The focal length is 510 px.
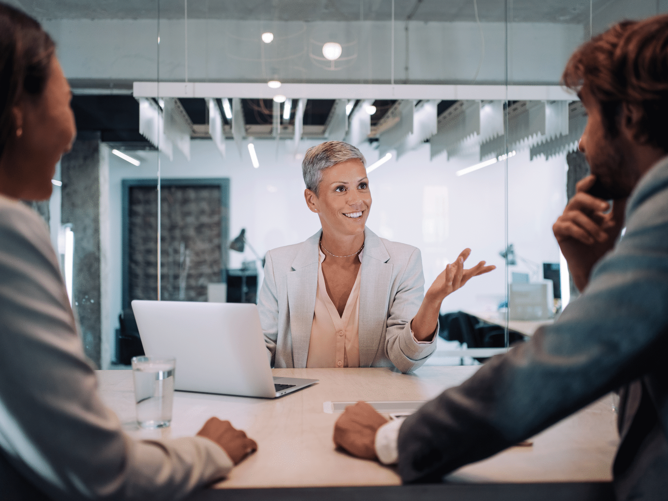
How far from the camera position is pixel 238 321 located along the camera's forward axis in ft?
4.59

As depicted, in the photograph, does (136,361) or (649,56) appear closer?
(649,56)

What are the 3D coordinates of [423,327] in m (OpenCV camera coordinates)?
(0.32, 0.27, 1.82)

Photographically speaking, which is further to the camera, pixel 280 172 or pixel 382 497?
pixel 280 172

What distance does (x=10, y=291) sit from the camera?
670 mm

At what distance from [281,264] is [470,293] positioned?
10.5ft

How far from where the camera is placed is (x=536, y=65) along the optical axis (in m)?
5.23

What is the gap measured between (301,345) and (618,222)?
1392mm

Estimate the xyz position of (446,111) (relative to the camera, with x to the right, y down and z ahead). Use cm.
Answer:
(102, -126, 465)

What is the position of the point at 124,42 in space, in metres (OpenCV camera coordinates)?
(-2.03, -2.02, 4.93)

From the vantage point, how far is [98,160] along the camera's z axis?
5.19 metres

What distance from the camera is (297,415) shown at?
4.32ft

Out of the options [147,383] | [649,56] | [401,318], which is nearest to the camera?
[649,56]

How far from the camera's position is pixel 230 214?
16.2 feet

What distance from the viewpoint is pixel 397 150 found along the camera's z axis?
4.76m

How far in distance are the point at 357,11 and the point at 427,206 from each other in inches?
79.1

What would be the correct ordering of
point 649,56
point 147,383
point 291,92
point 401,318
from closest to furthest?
point 649,56, point 147,383, point 401,318, point 291,92

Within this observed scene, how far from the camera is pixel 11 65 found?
772 millimetres

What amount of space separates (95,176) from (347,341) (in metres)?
3.95

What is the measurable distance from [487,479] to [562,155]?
4.69m

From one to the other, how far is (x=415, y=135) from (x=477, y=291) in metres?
1.66

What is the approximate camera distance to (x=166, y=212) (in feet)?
16.1

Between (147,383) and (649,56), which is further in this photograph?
(147,383)
